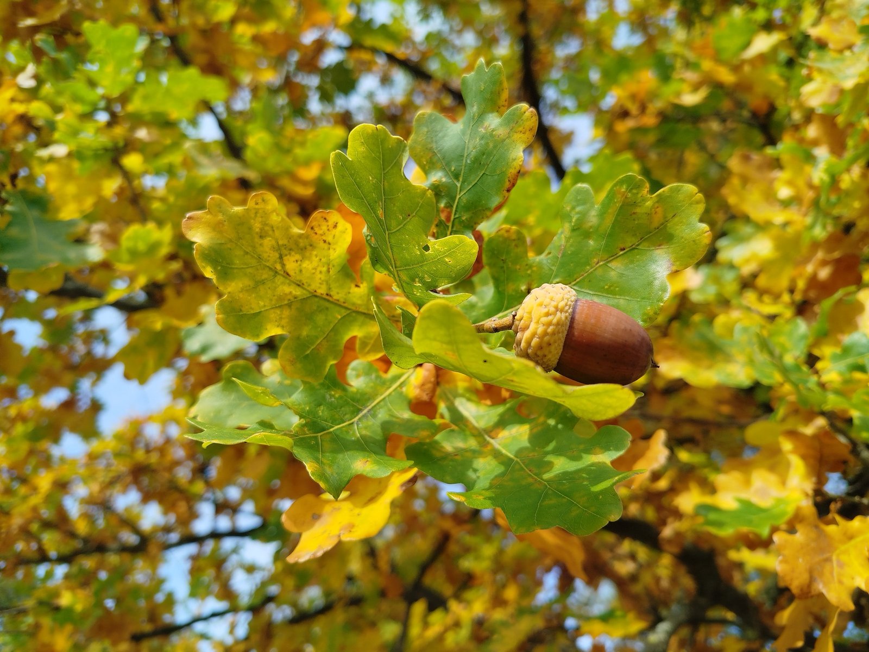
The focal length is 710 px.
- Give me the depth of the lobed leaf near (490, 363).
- 12.4 cm
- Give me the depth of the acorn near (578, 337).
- 13.8 cm
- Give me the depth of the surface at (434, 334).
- 12.3 cm
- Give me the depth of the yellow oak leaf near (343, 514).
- 15.9 cm
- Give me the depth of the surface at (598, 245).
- 15.6 cm
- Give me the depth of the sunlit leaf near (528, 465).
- 14.8 cm
